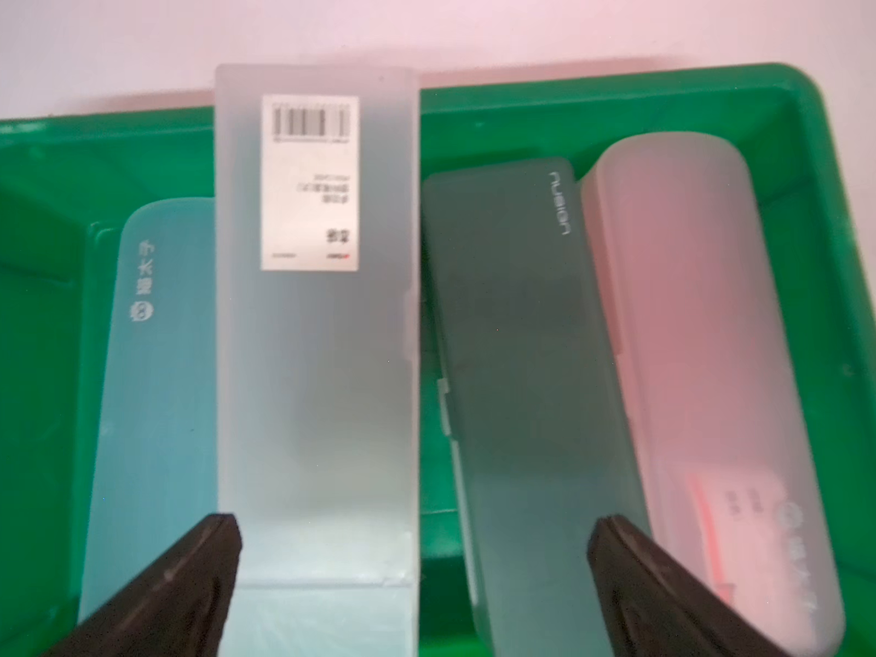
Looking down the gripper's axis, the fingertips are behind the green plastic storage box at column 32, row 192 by 12.5 centimeters.
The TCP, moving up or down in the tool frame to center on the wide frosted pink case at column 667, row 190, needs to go 6.5 centimeters up.
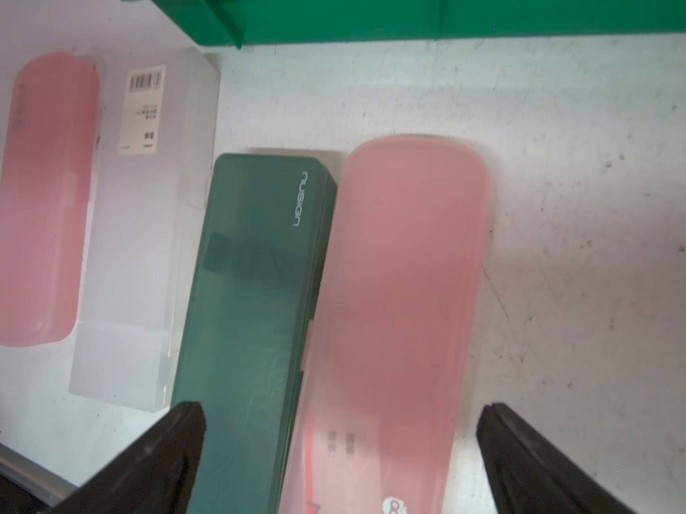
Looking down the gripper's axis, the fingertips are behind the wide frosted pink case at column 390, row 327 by 5.2 centimeters.
